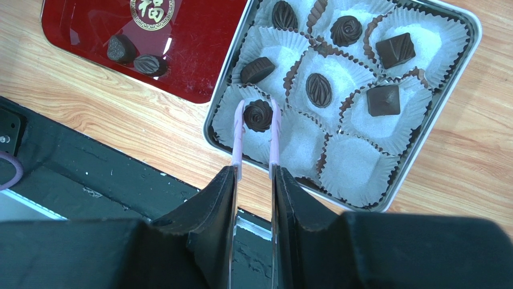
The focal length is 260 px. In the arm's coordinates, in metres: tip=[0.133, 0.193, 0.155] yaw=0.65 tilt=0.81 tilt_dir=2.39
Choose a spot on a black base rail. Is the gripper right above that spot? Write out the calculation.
Black base rail: pixel (90, 174)
Where the gripper would land: (276, 148)
Offset right in the image ≈ -0.240 m
Offset up in the image ≈ -0.037 m
Image right, in the arm's axes = (cos(yaw), sin(yaw)) = (cos(0.65), sin(0.65)) = (0.796, 0.605)
Image up, in the arm's axes = (-sin(yaw), cos(yaw)) = (-0.605, 0.796)
Move = offset right · image right + offset up · image up = -0.240 · (0.796, 0.605) + (-0.037) · (-0.605, 0.796) = (-0.169, -0.175) m
New position = tip + move = (0.133, 0.193) + (-0.169, -0.175) = (-0.036, 0.018) m
Length of the move = √((-0.169)² + (-0.175)²) = 0.243 m
Lined up (within 0.02 m)? 0.243 ≥ 0.02, so no
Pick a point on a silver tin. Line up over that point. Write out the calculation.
Silver tin: pixel (469, 57)
Where the gripper would land: (276, 148)
Offset right in the image ≈ 0.156 m
Offset up in the image ≈ 0.078 m
Image right, in the arm's axes = (cos(yaw), sin(yaw)) = (cos(0.65), sin(0.65)) = (0.796, 0.605)
Image up, in the arm's axes = (-sin(yaw), cos(yaw)) = (-0.605, 0.796)
Move = offset right · image right + offset up · image up = 0.156 · (0.796, 0.605) + 0.078 · (-0.605, 0.796) = (0.077, 0.156) m
New position = tip + move = (0.133, 0.193) + (0.077, 0.156) = (0.210, 0.349) m
Length of the move = √(0.077² + 0.156²) = 0.174 m
Lined up before moving (within 0.02 m)? 0.174 ≥ 0.02, so no
